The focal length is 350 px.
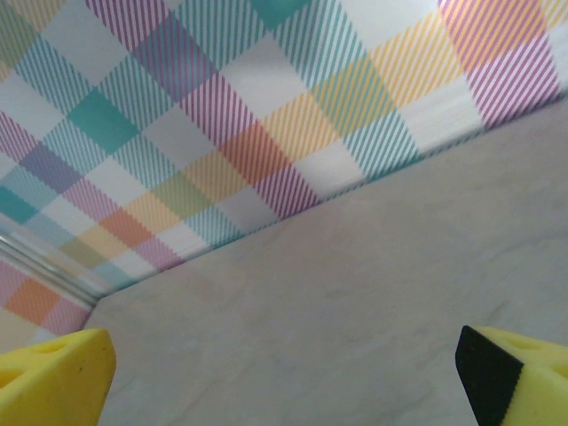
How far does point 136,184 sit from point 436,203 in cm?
50.3

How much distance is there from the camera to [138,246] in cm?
75.7

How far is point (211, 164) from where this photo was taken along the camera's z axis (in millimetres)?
582

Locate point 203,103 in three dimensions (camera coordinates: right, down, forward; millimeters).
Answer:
(-112, -162, 510)

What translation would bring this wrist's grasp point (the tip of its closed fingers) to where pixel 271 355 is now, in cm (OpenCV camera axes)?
(-1.2, 13.7, 33.1)

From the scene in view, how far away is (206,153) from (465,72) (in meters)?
0.385

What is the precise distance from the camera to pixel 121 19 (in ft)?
1.476

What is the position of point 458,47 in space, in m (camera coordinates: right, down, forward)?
(0.214, -0.200, 0.414)

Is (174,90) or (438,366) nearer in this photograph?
(438,366)

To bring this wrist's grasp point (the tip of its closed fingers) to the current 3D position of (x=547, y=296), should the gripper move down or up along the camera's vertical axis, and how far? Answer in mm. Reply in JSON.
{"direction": "down", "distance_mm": 33}

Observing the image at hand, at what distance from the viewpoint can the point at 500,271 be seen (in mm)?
323

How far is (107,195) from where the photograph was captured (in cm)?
66.9

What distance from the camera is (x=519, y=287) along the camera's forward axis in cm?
30.3

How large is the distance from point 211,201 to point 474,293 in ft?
1.474

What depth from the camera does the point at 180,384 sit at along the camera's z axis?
0.488 meters

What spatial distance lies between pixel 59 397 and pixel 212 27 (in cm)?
46.1

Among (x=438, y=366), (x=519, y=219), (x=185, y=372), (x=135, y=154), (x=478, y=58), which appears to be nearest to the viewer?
(x=438, y=366)

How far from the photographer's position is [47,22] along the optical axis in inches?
18.32

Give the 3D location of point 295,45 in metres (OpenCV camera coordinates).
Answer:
(0.019, -0.214, 0.440)

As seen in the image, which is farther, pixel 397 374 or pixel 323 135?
pixel 323 135

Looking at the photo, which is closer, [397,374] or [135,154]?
[397,374]

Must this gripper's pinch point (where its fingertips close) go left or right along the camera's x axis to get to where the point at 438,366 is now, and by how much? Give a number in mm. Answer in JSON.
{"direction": "right", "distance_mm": 137}

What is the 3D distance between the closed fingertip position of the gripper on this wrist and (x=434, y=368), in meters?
0.267

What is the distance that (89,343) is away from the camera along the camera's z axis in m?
0.083

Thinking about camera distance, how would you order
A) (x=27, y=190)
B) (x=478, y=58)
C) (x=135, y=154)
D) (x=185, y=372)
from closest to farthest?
1. (x=478, y=58)
2. (x=185, y=372)
3. (x=135, y=154)
4. (x=27, y=190)

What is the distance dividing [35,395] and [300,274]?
433 millimetres

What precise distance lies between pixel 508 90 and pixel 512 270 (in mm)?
252
